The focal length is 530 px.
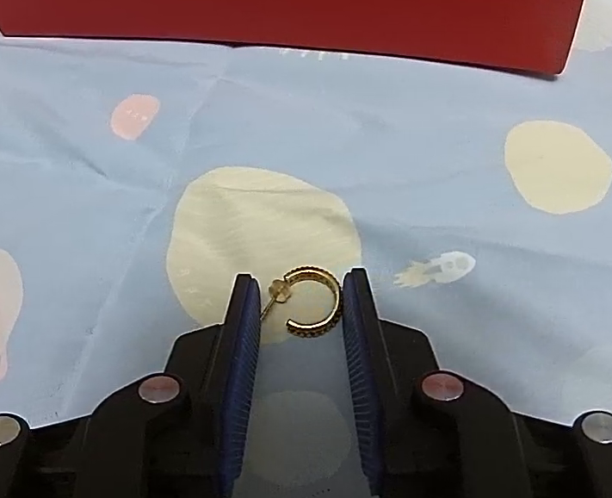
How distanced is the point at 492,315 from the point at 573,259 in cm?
2.8

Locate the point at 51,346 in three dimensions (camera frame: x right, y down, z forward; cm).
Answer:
(-6.9, 2.9, 13.4)

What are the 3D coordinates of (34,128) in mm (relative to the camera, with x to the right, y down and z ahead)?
(-99, -40, 171)

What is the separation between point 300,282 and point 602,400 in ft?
0.271

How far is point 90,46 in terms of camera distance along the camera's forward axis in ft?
0.617

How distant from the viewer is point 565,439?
0.251ft

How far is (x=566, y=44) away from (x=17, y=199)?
0.601ft

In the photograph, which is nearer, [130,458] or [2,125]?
[130,458]

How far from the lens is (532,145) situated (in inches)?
5.78

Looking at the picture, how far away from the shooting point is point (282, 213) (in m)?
0.146

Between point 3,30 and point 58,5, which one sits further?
point 3,30

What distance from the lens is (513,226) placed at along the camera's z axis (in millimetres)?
136

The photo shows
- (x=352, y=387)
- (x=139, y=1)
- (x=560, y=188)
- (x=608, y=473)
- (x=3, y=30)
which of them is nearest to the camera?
(x=608, y=473)

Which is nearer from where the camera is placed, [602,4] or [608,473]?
[608,473]

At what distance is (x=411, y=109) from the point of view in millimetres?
157

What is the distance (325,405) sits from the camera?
122mm

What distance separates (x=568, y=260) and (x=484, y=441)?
0.076m

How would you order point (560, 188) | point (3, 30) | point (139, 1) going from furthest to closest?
1. point (3, 30)
2. point (139, 1)
3. point (560, 188)

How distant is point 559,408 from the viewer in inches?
4.46

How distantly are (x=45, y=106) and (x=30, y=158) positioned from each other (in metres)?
0.025

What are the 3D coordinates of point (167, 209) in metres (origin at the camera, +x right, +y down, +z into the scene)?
(-0.040, -0.011, 0.150)

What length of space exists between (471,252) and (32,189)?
0.137 meters

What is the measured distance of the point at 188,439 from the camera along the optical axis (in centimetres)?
7.9
